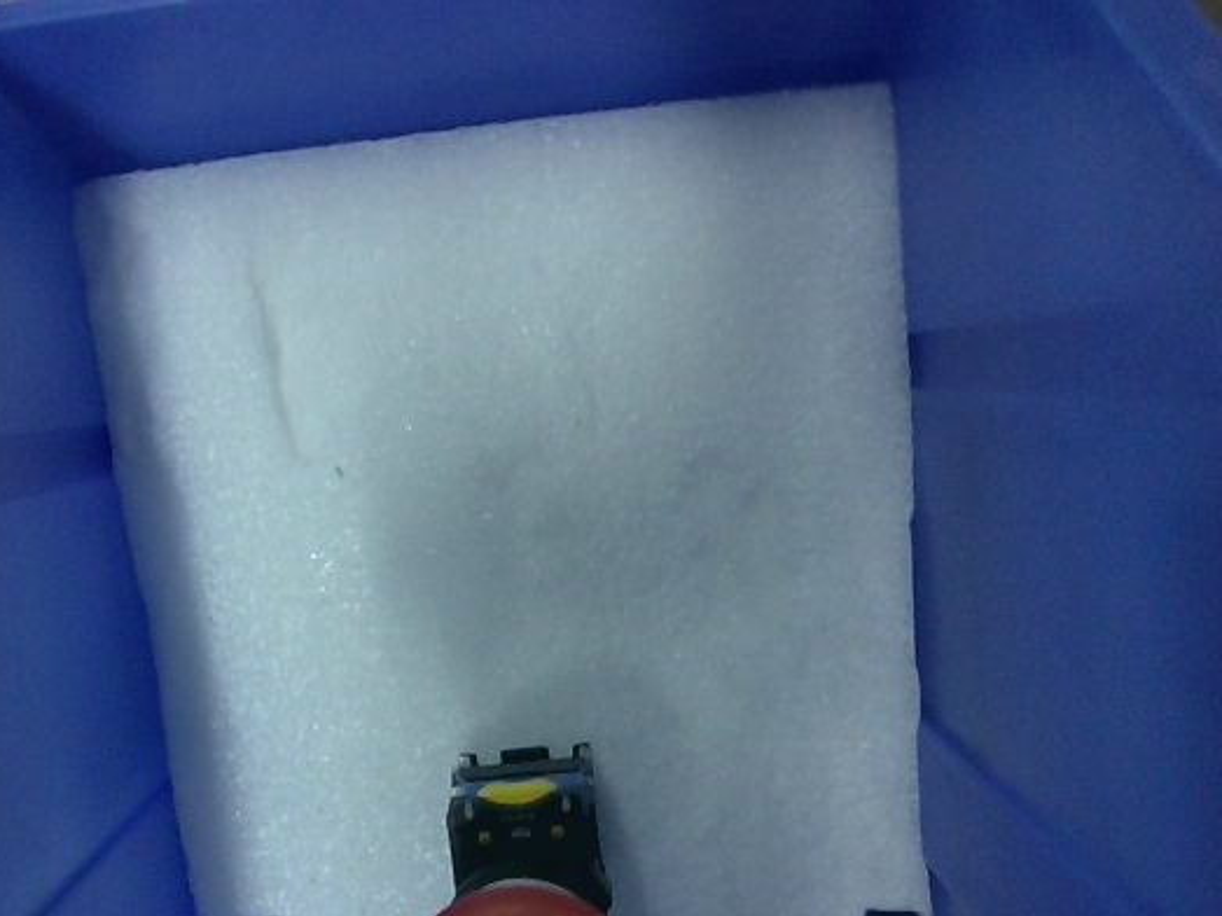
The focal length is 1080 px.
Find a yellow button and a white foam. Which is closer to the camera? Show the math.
Yellow button: pixel (524, 793), depth ~ 20.4 cm
White foam: pixel (512, 421), depth ~ 23.0 cm
Compare the depths: 20.4 < 23.0
Closer: yellow button
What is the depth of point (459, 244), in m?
0.227
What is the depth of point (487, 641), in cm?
23.7
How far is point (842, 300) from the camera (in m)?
0.223
